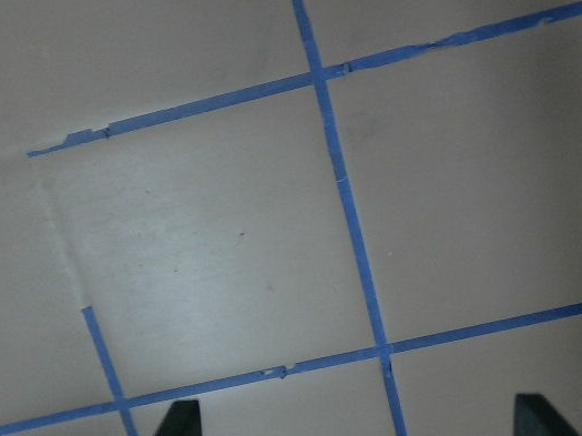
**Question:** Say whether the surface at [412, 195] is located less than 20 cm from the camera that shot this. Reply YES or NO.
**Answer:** NO.

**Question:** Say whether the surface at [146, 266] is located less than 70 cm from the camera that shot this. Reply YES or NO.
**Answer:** YES.

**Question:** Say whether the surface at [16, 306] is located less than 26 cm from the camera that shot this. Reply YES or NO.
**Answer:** NO.

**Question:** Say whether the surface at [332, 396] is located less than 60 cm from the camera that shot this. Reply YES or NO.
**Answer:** YES.

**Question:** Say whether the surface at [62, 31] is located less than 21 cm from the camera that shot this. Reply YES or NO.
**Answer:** NO.

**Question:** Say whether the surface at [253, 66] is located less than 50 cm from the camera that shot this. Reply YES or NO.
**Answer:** YES.

